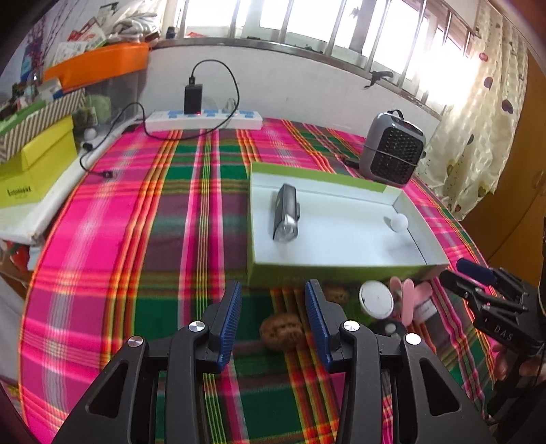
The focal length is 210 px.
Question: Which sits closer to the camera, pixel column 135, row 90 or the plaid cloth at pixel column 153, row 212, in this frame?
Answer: The plaid cloth at pixel column 153, row 212

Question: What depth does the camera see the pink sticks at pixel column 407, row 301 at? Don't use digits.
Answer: One hundred fifty-one millimetres

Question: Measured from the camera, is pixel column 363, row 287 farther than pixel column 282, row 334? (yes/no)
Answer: Yes

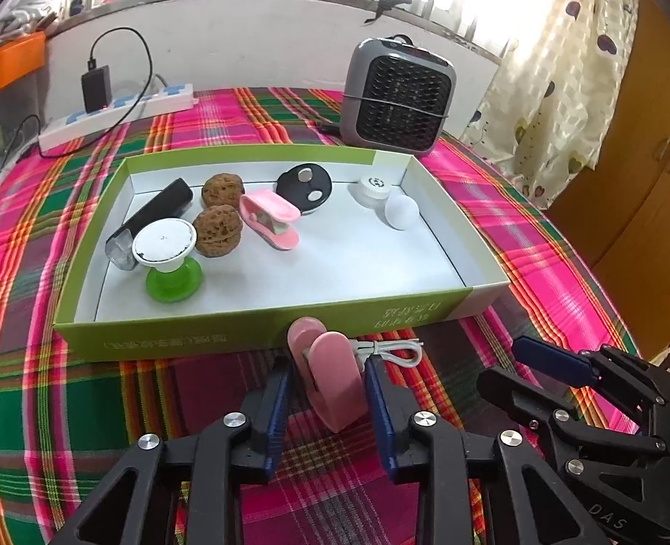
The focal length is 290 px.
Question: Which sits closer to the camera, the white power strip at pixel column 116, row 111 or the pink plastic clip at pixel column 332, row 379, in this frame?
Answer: The pink plastic clip

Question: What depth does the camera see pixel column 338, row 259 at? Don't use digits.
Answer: One hundred eighty-three millimetres

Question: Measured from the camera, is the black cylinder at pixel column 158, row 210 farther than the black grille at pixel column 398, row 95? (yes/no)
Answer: No

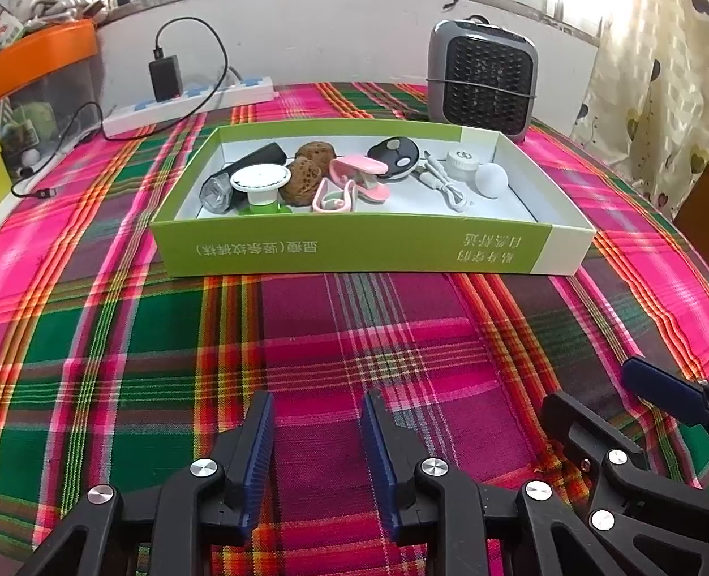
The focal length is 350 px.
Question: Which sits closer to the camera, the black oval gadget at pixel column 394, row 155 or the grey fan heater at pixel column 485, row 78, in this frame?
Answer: The black oval gadget

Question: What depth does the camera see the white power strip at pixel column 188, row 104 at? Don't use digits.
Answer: Three hundred ninety-one millimetres

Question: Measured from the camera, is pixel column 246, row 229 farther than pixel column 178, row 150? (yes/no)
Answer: No

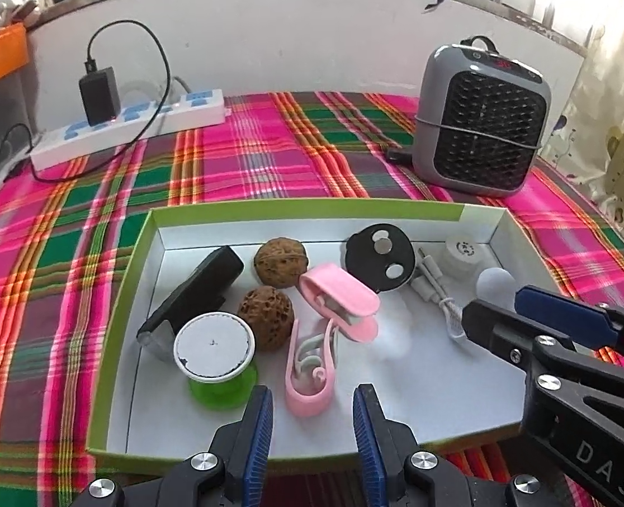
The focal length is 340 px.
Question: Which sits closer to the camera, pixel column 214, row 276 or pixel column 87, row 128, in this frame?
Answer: Pixel column 214, row 276

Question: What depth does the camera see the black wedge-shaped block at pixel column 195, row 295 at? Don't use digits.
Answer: One hundred fifty-nine millimetres

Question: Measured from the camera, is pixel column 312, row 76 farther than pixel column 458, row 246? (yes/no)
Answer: Yes

